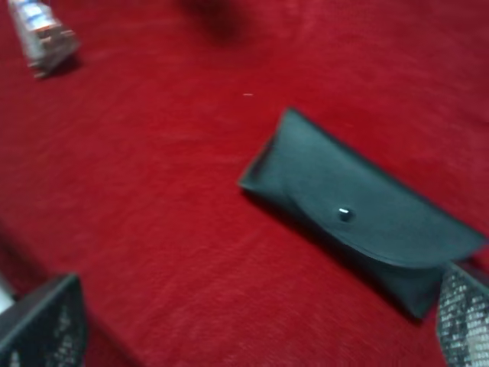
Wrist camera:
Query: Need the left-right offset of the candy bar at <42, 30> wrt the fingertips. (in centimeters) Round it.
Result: 16cm left
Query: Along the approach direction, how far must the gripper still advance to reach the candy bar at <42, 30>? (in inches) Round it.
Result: 12in
